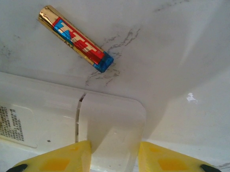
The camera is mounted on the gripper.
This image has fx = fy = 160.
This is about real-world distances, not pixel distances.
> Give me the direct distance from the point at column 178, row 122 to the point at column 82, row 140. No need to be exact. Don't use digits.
Two inches.
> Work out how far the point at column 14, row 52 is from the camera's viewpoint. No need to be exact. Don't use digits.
Four inches.
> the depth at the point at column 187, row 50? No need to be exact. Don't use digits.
Three inches.
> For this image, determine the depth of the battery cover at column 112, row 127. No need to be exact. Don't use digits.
Three inches.
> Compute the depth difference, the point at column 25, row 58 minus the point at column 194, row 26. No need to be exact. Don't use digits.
One inch.
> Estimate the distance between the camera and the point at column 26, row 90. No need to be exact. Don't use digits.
Four inches.
